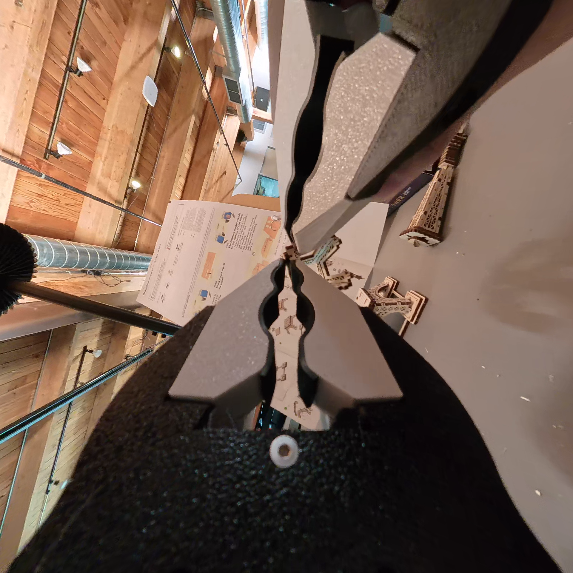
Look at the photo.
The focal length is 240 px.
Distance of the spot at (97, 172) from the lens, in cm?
~298.6 centimetres.
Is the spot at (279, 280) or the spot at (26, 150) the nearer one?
The spot at (279, 280).
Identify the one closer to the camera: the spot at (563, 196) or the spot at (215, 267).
The spot at (563, 196).
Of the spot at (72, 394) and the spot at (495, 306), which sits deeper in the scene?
The spot at (72, 394).
